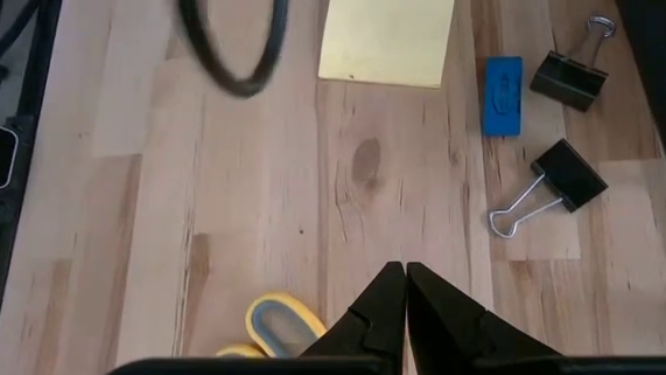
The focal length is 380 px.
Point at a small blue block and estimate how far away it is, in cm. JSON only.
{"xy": [502, 106], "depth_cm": 20.5}
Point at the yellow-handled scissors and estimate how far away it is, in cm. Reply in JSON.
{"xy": [279, 301], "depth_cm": 20.1}
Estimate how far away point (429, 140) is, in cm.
21.5
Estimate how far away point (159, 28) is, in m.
0.273
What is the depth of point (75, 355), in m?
0.231
